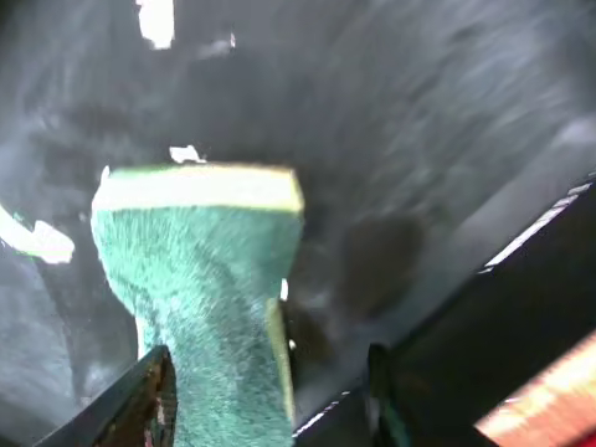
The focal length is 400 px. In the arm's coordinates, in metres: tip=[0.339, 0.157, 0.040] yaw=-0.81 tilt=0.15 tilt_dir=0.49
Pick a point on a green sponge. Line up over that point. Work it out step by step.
Green sponge: at (203, 286)
Where the gripper would land: (264, 290)
Error right in the picture ~ -0.020 m
Error up in the picture ~ 0.002 m
Picture right, in the arm's axes = (cos(yaw), sin(yaw)) = (cos(-0.81), sin(-0.81)) = (0.689, -0.724)
Picture up, in the arm's axes = (-sin(yaw), cos(yaw)) = (0.724, 0.689)
Move = error right * picture right + error up * picture up = -0.020 * (0.689, -0.724) + 0.002 * (0.724, 0.689) = (-0.012, 0.016) m
Target = tip + move = (0.339, 0.157) + (-0.012, 0.016) = (0.327, 0.173) m
Length of the move = sqrt((-0.012)**2 + 0.016**2) = 0.02000 m
Lined up already (within 0.02 m)? 0.02000 >= 0.02, so no
